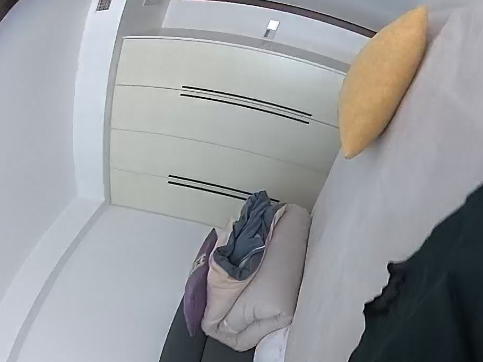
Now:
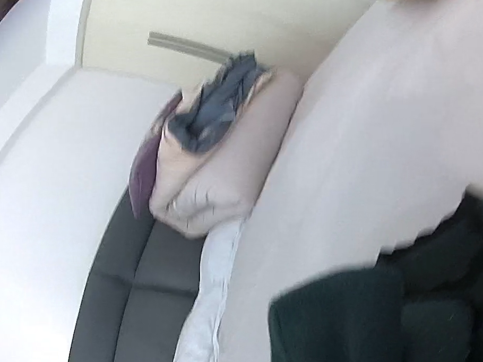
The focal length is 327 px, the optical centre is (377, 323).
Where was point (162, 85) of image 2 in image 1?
[184, 221]
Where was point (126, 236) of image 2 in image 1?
[183, 353]
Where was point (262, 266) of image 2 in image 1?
[309, 350]
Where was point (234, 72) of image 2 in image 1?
[255, 209]
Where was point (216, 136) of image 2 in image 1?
[253, 263]
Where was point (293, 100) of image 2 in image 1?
[306, 227]
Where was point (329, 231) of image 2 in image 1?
[347, 309]
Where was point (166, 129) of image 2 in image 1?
[212, 259]
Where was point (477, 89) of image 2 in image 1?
[396, 216]
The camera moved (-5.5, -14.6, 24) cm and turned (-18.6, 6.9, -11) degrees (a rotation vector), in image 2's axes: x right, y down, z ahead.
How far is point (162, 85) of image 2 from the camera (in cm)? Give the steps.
Same point in image 1: (184, 221)
Lens distortion: too large to triangulate
Estimated depth ≈ 155.7 cm
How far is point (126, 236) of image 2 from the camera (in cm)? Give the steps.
Same point in image 1: (183, 353)
Lens distortion: too large to triangulate
Estimated depth ≈ 119.0 cm
